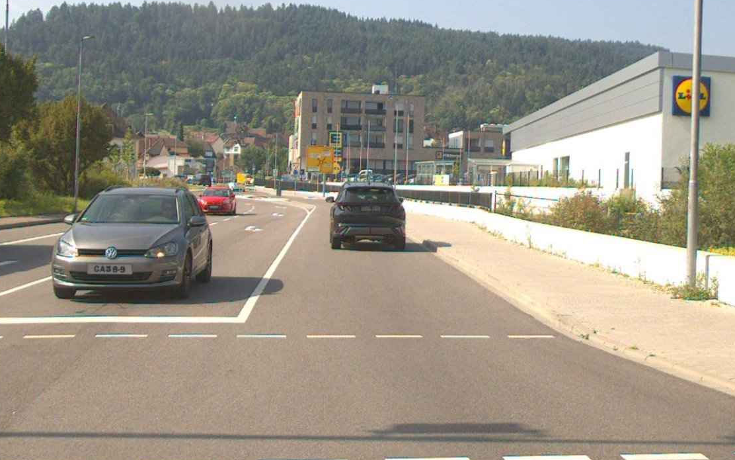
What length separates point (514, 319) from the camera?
40.7ft

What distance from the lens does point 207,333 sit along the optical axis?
441 inches

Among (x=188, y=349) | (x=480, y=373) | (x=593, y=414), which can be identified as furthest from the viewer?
(x=188, y=349)

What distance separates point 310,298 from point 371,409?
7.31 m

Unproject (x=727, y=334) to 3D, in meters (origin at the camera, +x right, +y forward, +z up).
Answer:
(3.69, 10.90, -1.02)

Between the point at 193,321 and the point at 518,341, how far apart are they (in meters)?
3.74

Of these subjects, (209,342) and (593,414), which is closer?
(593,414)

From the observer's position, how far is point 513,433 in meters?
6.83

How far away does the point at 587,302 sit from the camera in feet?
44.3

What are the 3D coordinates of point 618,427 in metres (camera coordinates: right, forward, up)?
(1.62, 6.92, -1.22)

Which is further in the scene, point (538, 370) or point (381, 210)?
point (381, 210)

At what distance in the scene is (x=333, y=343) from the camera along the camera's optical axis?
10610 mm

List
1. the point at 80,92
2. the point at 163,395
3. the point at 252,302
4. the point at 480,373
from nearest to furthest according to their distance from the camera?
the point at 163,395 → the point at 480,373 → the point at 252,302 → the point at 80,92

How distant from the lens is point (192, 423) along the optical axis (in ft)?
23.2

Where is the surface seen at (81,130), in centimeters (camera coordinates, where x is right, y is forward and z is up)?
(-1586, 5964, 525)

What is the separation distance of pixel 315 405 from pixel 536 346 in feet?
11.2

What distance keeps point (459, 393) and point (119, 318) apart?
18.1ft

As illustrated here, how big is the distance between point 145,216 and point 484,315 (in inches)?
265

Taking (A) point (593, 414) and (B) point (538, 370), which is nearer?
(A) point (593, 414)

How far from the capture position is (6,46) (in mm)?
54404

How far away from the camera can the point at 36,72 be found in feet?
150

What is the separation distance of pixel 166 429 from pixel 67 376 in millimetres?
2236

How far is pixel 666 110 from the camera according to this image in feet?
181
